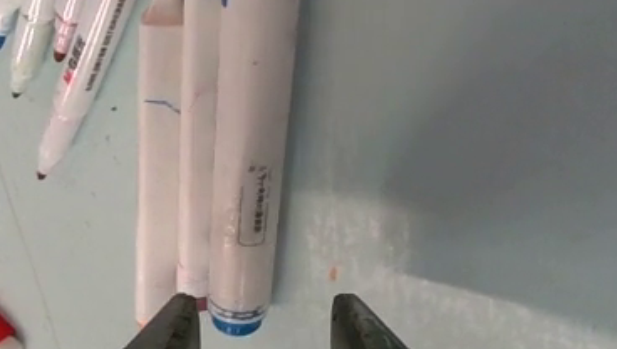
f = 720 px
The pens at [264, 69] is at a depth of 14.1 cm.
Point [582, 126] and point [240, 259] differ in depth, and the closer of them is point [582, 126].
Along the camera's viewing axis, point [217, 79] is 15.3 cm out.
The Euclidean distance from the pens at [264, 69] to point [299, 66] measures 1.1 cm.
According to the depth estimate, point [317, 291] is 17.1 cm from the camera.
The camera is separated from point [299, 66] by 14.9 cm.
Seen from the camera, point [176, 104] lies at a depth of 16.4 cm.
